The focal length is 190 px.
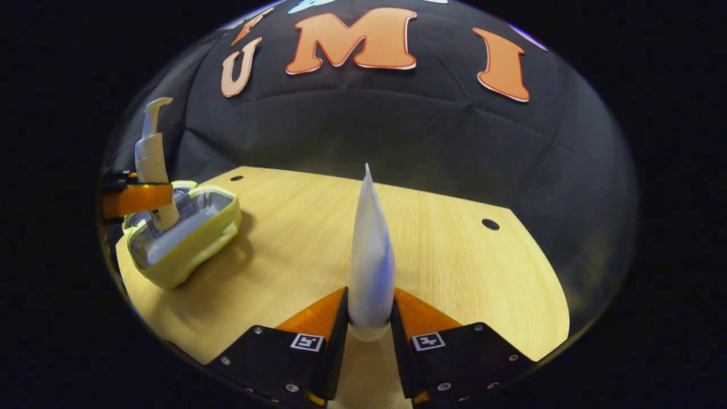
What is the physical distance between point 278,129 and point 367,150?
0.305m

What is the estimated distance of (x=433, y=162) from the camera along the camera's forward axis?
459 mm

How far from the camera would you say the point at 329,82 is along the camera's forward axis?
0.359 meters

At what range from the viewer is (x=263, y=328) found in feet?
0.212

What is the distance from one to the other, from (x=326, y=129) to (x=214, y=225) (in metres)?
0.400

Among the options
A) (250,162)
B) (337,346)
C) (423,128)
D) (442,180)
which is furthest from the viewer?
(250,162)

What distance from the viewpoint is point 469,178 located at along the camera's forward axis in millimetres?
457

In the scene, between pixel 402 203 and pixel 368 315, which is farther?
pixel 402 203

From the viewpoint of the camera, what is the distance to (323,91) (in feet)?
1.253

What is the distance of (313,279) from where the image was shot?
0.245 meters

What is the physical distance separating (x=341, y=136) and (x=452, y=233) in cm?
40.3

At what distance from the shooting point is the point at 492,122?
0.325 meters

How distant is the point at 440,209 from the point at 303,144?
18.04 inches

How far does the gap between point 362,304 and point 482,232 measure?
0.391 m

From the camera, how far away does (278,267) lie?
25.5 cm

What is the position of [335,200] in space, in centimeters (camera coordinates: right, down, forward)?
(-7.5, -3.0, 45.5)

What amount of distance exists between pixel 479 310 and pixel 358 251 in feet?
0.797

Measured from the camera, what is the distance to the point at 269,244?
29.7 centimetres

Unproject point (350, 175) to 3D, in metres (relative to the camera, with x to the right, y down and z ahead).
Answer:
(-0.049, -0.125, 0.560)

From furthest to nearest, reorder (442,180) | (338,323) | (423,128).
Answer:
(442,180), (423,128), (338,323)

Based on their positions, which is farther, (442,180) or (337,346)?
(442,180)

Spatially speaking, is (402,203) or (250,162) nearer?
(402,203)

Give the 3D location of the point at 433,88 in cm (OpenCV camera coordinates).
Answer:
(15.7, -32.3, 31.8)
